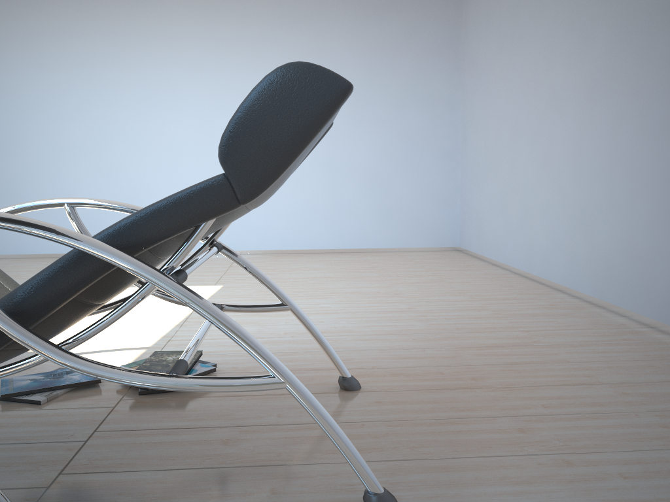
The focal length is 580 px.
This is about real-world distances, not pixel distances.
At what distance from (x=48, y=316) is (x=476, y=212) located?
471 cm

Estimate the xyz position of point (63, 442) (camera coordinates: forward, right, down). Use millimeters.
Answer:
(1609, -752, 531)

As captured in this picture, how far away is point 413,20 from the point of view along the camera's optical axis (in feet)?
19.3

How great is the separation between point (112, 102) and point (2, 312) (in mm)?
5118

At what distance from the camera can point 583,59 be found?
345 centimetres

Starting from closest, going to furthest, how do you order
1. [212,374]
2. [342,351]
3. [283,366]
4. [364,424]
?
[283,366], [364,424], [212,374], [342,351]

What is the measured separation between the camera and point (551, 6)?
386 cm

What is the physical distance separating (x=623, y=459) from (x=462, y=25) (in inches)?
208

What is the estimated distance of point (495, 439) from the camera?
160 centimetres

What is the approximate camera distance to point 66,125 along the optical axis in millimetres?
5768

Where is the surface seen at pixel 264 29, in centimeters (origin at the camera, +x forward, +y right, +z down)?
(579, -71, -221)

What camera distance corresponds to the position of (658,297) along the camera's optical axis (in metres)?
2.77

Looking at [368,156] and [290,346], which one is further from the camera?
[368,156]

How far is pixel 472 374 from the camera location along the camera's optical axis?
2.15 m

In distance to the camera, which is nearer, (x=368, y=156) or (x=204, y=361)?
(x=204, y=361)

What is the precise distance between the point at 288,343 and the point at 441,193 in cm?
387

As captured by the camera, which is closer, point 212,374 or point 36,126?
point 212,374

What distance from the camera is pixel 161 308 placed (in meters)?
3.36

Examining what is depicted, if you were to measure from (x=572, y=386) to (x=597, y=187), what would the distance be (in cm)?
169

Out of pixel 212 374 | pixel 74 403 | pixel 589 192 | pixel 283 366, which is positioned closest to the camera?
pixel 283 366

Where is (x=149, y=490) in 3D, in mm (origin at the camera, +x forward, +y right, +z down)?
(1348, -431, 557)

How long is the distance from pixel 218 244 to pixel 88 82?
4.68 meters

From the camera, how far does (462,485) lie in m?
1.36
